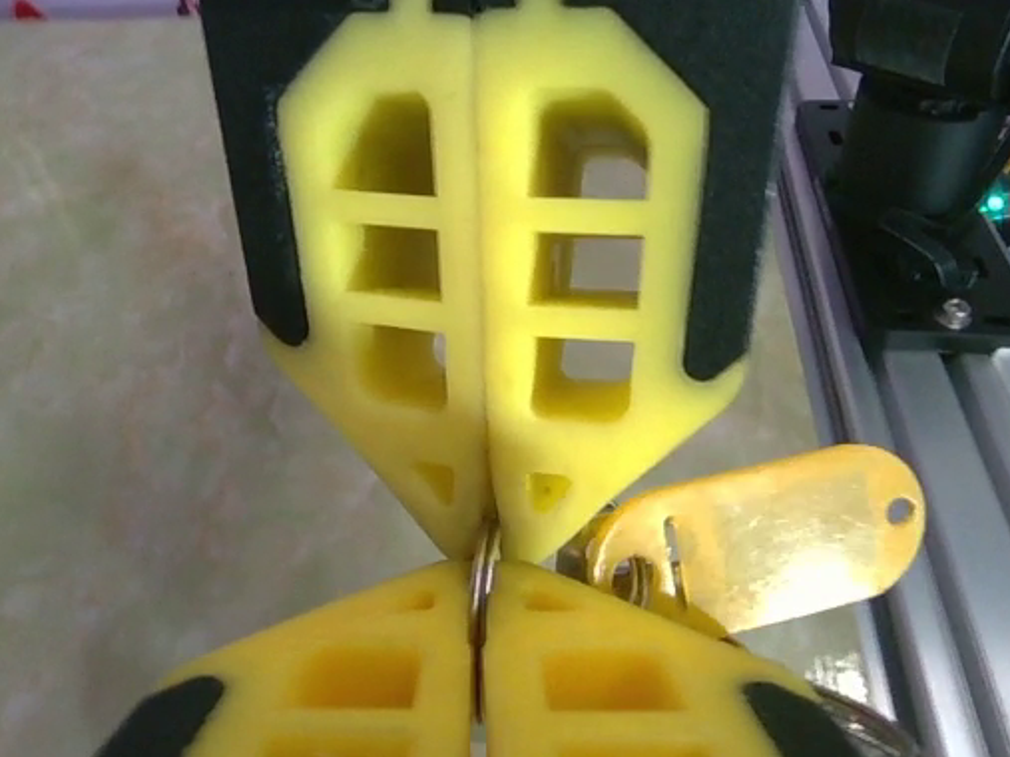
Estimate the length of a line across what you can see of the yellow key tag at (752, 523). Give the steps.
Physical size ≈ 2.2 cm
Edge pixels: (739, 468), (775, 621)
Size in pixels = √((775 − 739)² + (621 − 468)²) = 157 px
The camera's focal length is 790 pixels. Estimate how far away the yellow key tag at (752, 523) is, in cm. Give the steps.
Depth = focal length × physical size / size in pixels = 790 × 2.2 / 157 = 11.1 cm
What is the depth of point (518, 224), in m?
0.073
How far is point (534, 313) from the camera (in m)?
0.076
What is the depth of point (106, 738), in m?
0.233
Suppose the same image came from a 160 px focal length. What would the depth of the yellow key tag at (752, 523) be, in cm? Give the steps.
Depth = focal length × physical size / size in pixels = 160 × 2.2 / 157 = 2.2 cm
